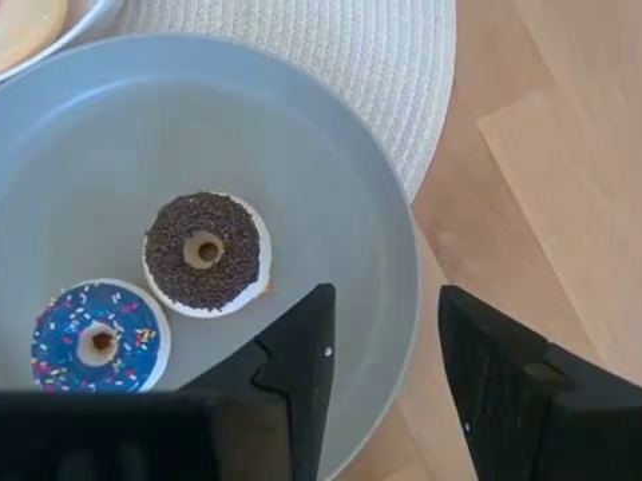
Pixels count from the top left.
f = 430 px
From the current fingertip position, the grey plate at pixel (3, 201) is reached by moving 15.2 centimetres to the left, 0.8 centimetres up and 7.4 centimetres forward.
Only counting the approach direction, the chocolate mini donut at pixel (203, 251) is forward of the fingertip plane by 6.2 centimetres.
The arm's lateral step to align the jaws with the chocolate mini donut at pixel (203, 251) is 6.8 centimetres to the left.
